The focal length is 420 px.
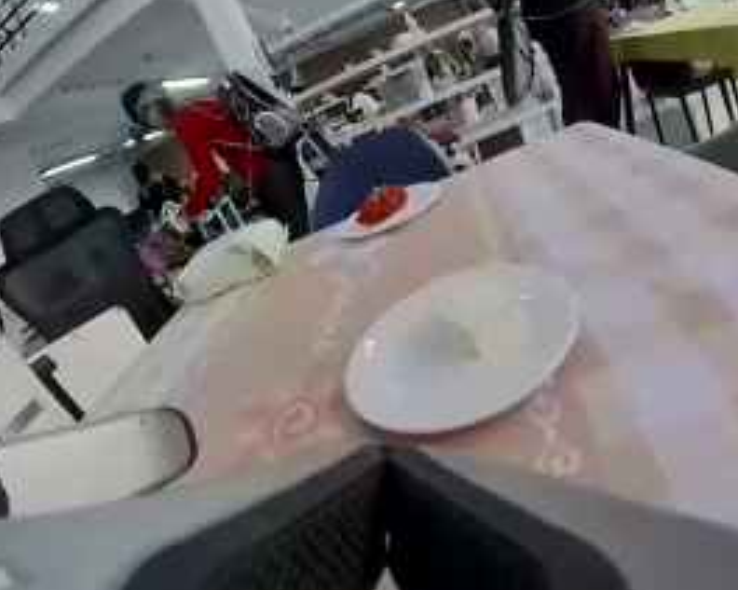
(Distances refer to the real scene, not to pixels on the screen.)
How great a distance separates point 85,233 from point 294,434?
136.9 centimetres

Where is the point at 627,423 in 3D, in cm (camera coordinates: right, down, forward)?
(10.9, 5.8, 16.2)

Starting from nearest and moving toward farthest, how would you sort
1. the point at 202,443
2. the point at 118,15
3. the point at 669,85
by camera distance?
the point at 202,443 → the point at 669,85 → the point at 118,15

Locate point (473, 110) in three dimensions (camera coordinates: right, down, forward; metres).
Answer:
(0.786, -1.373, 2.898)

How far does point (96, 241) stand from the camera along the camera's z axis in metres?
1.281

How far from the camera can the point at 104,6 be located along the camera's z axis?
2.496 meters

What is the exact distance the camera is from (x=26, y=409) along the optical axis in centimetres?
59.5

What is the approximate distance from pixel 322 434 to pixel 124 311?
52.04 inches

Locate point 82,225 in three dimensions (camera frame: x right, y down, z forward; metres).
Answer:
(-0.976, -0.212, 1.274)

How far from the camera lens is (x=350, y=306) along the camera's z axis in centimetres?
38.7

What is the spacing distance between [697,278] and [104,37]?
385.4 cm

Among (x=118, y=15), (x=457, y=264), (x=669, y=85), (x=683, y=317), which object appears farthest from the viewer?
(x=118, y=15)

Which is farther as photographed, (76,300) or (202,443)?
(76,300)

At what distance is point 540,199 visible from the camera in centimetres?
39.0

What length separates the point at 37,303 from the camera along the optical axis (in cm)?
117.6

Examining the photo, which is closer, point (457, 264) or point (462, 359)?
point (462, 359)

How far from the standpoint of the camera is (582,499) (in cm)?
7.6

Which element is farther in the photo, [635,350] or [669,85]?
[669,85]

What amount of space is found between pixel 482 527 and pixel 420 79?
3.011m

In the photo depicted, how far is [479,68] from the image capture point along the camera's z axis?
2.805 m

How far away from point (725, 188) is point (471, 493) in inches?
12.53

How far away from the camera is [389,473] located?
4.03 inches

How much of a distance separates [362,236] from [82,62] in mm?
3798
